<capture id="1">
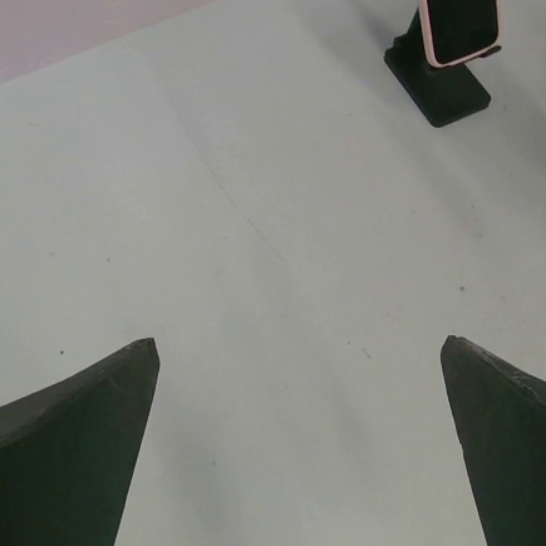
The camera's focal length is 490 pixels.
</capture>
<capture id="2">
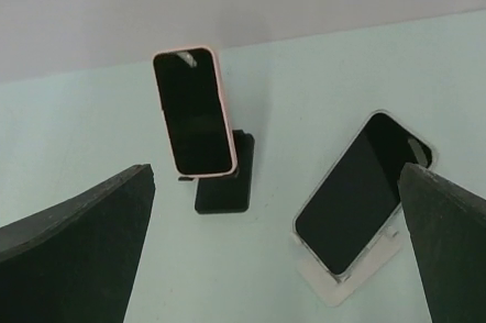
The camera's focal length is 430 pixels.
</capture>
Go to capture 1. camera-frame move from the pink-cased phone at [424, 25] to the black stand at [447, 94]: 1.6 inches right, 1.4 inches down and 2.9 inches forward
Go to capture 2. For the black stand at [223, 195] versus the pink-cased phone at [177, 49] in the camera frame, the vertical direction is down.
